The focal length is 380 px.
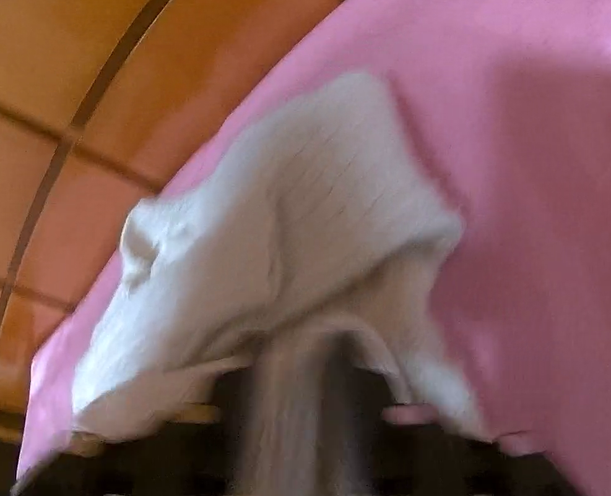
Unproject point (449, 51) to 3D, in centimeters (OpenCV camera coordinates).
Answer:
(10.8, -14.6, 24.1)

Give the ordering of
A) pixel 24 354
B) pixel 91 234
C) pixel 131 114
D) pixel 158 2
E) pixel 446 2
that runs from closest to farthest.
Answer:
1. pixel 446 2
2. pixel 158 2
3. pixel 131 114
4. pixel 91 234
5. pixel 24 354

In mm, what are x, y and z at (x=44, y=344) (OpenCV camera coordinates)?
(-659, 244, 779)

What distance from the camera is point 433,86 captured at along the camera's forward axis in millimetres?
240

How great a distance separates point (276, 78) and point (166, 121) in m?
0.175

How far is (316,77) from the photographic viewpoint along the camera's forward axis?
0.355m

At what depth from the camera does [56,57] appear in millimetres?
350

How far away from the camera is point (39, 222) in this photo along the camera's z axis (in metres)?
0.534

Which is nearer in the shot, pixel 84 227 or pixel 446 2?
pixel 446 2

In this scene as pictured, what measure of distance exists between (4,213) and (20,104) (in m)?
0.220

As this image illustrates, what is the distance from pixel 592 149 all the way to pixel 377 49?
216 mm

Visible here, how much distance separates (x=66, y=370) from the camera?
2.031 feet

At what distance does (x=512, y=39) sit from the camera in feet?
0.659

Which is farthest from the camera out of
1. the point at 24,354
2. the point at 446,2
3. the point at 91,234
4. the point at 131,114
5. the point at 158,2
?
the point at 24,354

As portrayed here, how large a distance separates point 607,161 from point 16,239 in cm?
77.5

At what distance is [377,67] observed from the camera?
292mm

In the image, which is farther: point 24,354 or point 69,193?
point 24,354

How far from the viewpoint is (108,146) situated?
1.578 ft

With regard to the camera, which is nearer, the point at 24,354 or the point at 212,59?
the point at 212,59

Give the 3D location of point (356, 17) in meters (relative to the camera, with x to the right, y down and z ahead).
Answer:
(0.055, -0.242, 0.346)

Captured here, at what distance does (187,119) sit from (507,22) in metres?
0.418

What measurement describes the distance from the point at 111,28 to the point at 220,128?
0.197 m

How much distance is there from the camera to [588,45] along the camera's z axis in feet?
0.512
